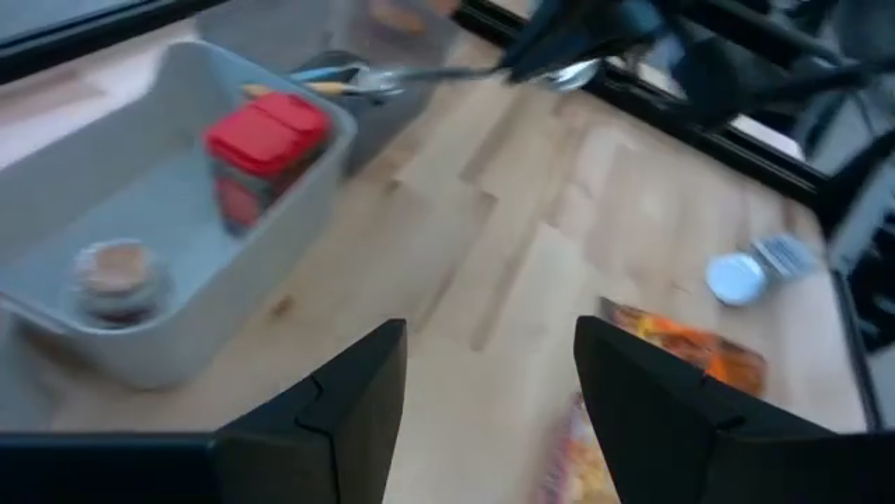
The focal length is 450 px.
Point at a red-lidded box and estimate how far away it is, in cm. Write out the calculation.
Pixel: (266, 142)
Edge pixels: (217, 191), (305, 100)
Apparent size = √((305 - 217)² + (191 - 100)²) = 127 px
Real size ≈ 7.7 cm
Distance from the camera = focal length · real size / apparent size = 450 · 7.7 / 127 = 27.3 cm
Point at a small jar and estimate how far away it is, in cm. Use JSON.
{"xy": [119, 275], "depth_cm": 20.7}
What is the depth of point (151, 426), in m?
0.230
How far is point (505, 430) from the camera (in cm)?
28.4
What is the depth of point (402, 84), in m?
0.427
